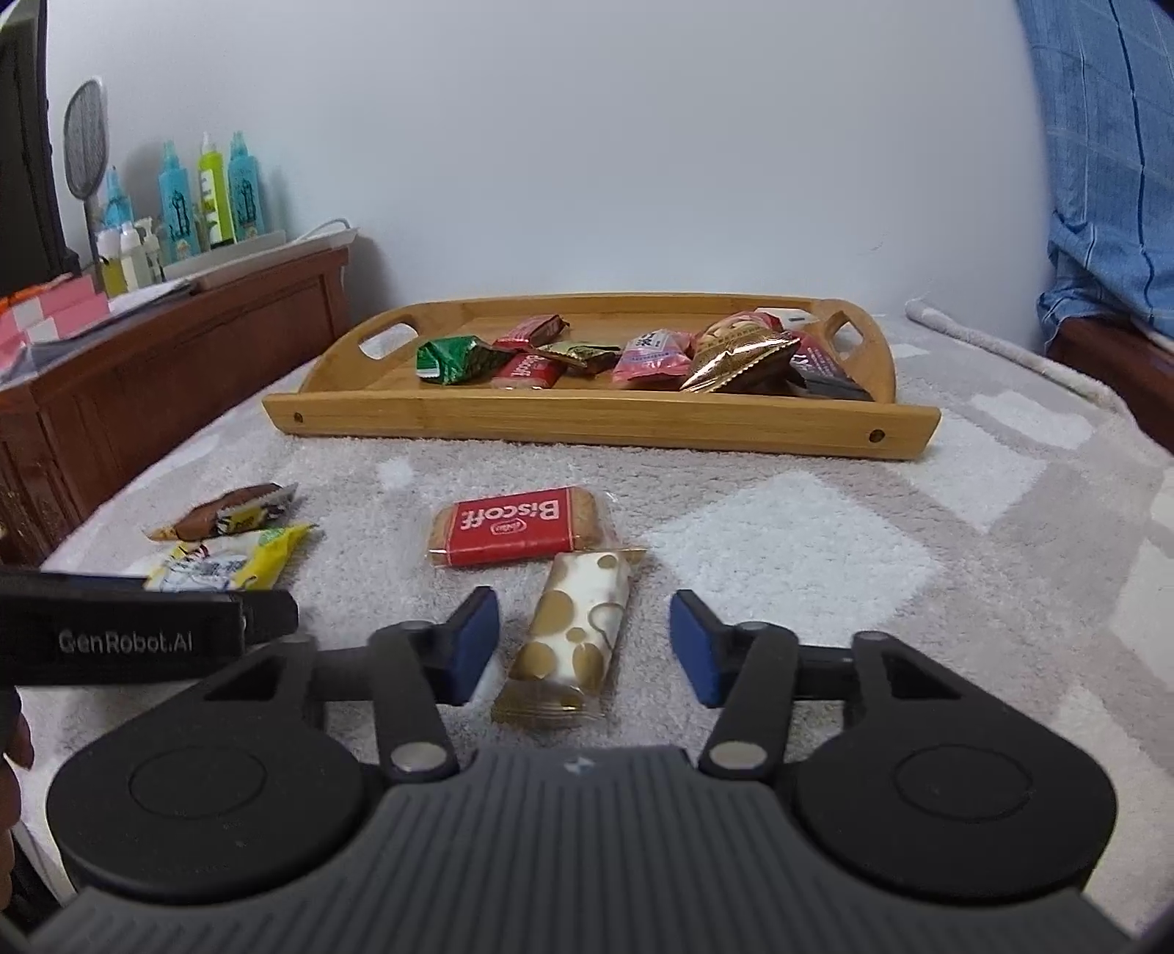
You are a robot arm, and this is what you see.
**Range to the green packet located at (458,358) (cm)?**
about 32.6 cm

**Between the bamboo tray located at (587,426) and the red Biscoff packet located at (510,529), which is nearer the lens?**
the red Biscoff packet

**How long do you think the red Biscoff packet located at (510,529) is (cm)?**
about 6.6 cm

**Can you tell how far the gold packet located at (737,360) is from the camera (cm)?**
about 25.5 cm

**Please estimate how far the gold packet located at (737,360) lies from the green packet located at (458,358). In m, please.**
about 0.167 m

